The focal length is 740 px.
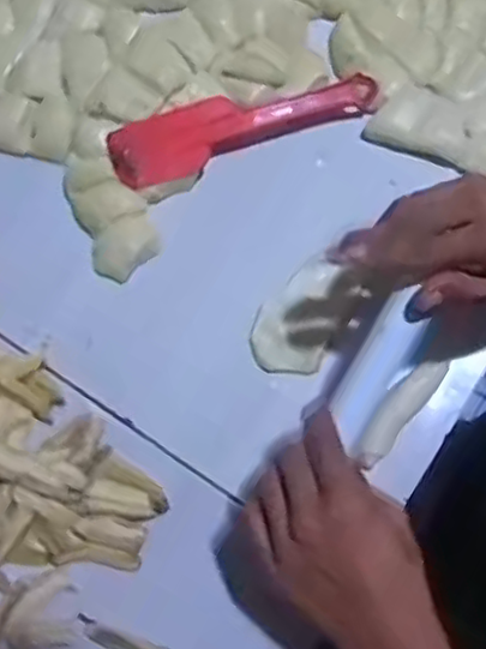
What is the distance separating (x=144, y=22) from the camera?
22.63 inches

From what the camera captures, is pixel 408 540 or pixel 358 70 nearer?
pixel 408 540

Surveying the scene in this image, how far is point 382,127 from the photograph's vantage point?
0.552 meters

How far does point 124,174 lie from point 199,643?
343 mm

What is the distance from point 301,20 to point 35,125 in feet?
0.714

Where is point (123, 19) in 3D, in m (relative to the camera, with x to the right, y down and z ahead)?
(-0.092, -0.236, 0.582)

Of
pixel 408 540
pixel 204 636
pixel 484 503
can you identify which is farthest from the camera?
pixel 204 636

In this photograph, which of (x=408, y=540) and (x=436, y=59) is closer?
(x=408, y=540)

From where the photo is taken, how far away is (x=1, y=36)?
57.6 centimetres

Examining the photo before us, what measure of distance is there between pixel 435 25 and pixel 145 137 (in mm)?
238

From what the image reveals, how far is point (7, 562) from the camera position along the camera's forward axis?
517mm

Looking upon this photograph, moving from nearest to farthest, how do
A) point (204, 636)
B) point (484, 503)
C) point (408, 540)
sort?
point (408, 540) < point (484, 503) < point (204, 636)

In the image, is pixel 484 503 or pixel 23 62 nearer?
pixel 484 503

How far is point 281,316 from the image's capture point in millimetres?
532

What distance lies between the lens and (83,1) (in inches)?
22.74

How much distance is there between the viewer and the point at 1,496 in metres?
0.494

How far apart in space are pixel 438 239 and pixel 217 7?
287 mm

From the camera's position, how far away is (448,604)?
1.528 feet

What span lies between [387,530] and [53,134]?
378 millimetres

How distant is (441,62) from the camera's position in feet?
1.816

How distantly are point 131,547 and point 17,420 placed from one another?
116 mm

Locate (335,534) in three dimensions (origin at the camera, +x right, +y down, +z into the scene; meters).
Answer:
(0.048, 0.109, 0.385)

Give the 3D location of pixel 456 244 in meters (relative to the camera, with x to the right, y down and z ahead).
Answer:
(0.120, -0.045, 0.408)
